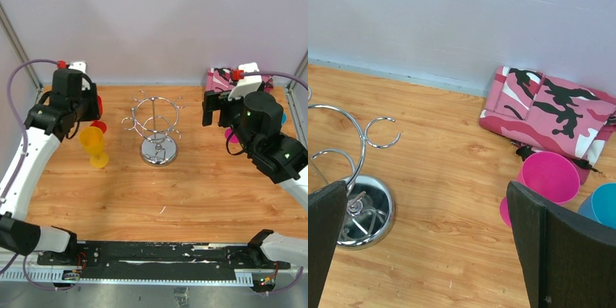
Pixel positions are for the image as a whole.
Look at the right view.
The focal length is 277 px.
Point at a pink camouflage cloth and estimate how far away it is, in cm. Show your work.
Position in the image: (552, 112)
Opposite edges: (493, 80), (605, 143)
Size in pixels = sqrt((605 - 493)^2 + (143 - 80)^2) = 129 px
Actual size: about 26.4 cm
Distance from the camera = focal length * actual size / size in pixels = 277 * 26.4 / 129 = 56.7 cm
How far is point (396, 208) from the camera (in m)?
0.539
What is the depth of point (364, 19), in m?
0.620
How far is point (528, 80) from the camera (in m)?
0.602
